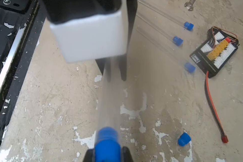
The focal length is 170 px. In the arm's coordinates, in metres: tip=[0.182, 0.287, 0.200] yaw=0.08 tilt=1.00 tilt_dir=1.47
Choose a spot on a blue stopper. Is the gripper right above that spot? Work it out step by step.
Blue stopper: pixel (107, 159)
Going straight down, the gripper lands at: (106, 159)
Offset right in the image ≈ -0.002 m
Offset up in the image ≈ -0.001 m
Image right, in the arm's axes = (cos(yaw), sin(yaw)) = (cos(0.08), sin(0.08)) = (0.997, 0.080)
Image up, in the arm's axes = (-sin(yaw), cos(yaw)) = (-0.080, 0.997)
Move = offset right × image right + offset up × image up = -0.002 × (0.997, 0.080) + (-0.001) × (-0.080, 0.997) = (-0.002, -0.001) m
Goal = tip + move = (0.182, 0.287) + (-0.002, -0.001) = (0.180, 0.286) m
Length of the move = √((-0.002)² + (-0.001)²) = 0.002 m
Lined up (within 0.02 m)? 0.002 < 0.02, so yes
